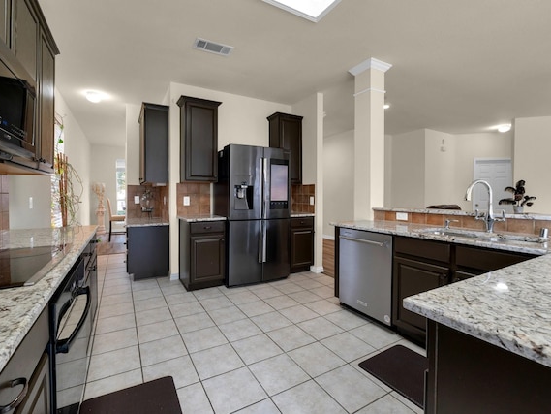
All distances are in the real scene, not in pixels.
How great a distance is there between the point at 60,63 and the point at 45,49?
1589 millimetres

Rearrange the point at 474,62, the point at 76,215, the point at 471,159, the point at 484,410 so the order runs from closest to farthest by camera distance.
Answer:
the point at 484,410
the point at 474,62
the point at 76,215
the point at 471,159

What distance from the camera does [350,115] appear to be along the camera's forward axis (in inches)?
220

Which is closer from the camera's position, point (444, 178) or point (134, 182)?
point (134, 182)

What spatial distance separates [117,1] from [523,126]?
6.79m

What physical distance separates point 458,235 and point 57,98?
17.1ft

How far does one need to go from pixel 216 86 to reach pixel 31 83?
2655 millimetres

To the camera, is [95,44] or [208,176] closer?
[95,44]

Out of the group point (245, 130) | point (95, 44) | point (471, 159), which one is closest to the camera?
point (95, 44)

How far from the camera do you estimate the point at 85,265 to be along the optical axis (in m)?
1.78

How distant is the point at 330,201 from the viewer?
7.57 metres

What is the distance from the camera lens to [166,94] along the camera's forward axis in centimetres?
410

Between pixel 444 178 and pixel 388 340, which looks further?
pixel 444 178

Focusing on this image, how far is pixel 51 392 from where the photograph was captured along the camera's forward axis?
0.95 meters

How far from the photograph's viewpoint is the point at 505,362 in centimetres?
67

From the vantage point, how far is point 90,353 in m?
2.04

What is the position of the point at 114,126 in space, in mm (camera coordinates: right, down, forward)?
(-3572, -1784, 6070)

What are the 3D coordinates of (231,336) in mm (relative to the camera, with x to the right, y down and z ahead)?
(-367, 1087, 2331)

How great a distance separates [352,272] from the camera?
9.20 ft

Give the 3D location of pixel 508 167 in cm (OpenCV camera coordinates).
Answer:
(536, -91, 666)

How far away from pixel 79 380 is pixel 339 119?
226 inches

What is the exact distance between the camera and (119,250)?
570 cm

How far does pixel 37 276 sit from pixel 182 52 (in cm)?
275
